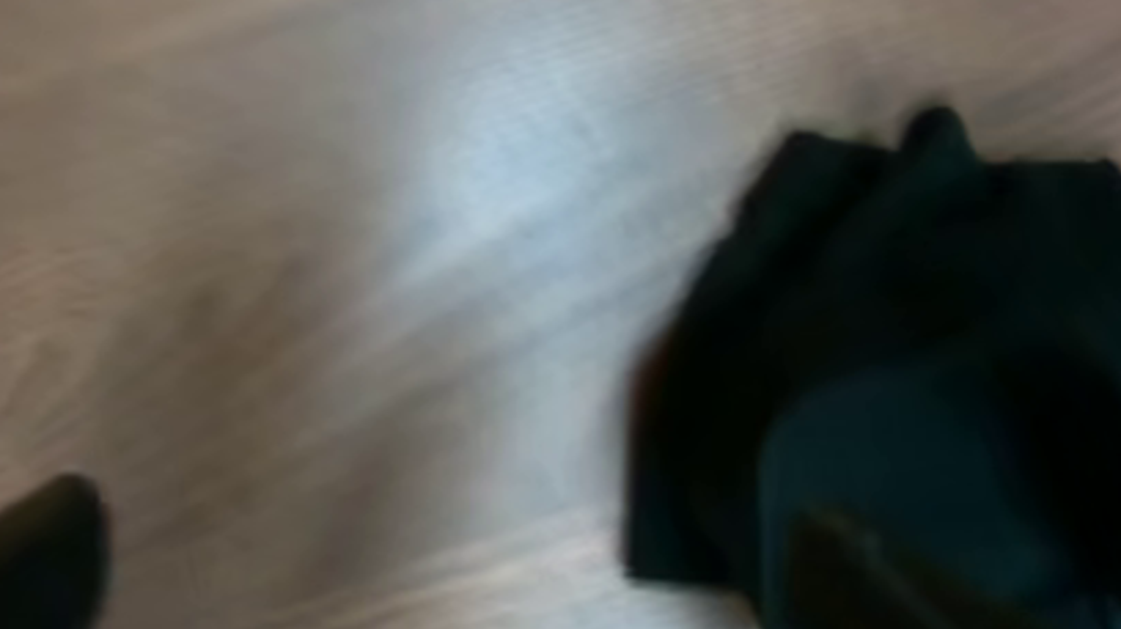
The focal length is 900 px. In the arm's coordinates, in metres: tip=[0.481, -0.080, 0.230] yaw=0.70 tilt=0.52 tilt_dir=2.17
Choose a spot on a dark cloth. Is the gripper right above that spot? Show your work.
Dark cloth: pixel (987, 284)
Spot straight below the gripper: (410, 339)
Gap right in the picture ~ 0.194 m
Gap up in the picture ~ 0.022 m
Picture right, in the arm's axes = (cos(yaw), sin(yaw)) = (cos(0.70), sin(0.70)) = (0.765, 0.644)
Picture up, in the arm's axes = (-sin(yaw), cos(yaw)) = (-0.644, 0.765)
Move = gap right * picture right + gap up * picture up = 0.194 * (0.765, 0.644) + 0.022 * (-0.644, 0.765) = (0.134, 0.142) m
Target = tip + move = (0.481, -0.080) + (0.134, 0.142) = (0.615, 0.062) m
Length of the move = sqrt(0.134**2 + 0.142**2) = 0.195 m
Lined up (within 0.02 m)? 0.195 >= 0.02, so no
